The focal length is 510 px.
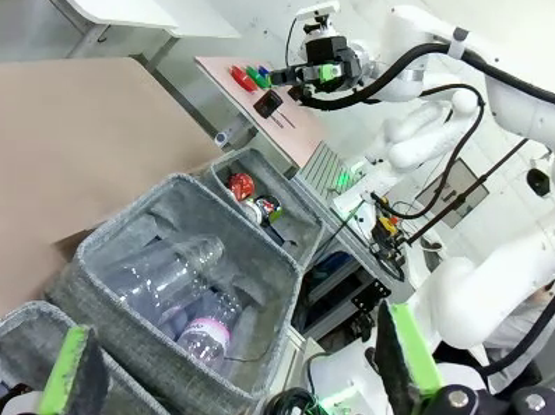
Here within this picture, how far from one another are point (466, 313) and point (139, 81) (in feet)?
2.530

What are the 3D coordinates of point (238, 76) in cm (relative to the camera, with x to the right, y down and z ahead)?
(-16.0, -55.7, 210.0)

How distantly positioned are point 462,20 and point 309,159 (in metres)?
1.667

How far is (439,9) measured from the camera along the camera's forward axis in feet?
9.690

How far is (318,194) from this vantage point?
199.6cm

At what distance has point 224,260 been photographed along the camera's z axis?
0.697m

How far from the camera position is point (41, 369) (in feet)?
1.218

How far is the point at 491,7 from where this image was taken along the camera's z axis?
2850 mm

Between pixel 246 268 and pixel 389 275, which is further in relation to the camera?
pixel 389 275

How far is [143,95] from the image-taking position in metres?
0.970

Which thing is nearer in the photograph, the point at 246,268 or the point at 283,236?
the point at 246,268

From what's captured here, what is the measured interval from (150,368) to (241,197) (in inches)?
19.95

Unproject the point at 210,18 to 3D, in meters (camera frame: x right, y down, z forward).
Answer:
(-0.333, -0.976, 2.483)

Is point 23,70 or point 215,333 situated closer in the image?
point 215,333

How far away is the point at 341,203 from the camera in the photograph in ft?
6.512

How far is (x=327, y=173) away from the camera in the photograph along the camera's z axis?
2.335 m

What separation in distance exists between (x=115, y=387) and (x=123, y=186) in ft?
1.270

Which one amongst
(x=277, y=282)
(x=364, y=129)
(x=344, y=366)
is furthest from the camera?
(x=364, y=129)

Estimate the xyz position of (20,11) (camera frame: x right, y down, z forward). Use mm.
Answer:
(-1053, -817, 1805)

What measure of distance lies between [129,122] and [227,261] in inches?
12.98

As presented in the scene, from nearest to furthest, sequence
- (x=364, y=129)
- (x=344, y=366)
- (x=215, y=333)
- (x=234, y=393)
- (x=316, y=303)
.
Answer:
(x=234, y=393)
(x=215, y=333)
(x=344, y=366)
(x=316, y=303)
(x=364, y=129)

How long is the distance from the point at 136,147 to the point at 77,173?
0.179 meters

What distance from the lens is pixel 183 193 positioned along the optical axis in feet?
2.193
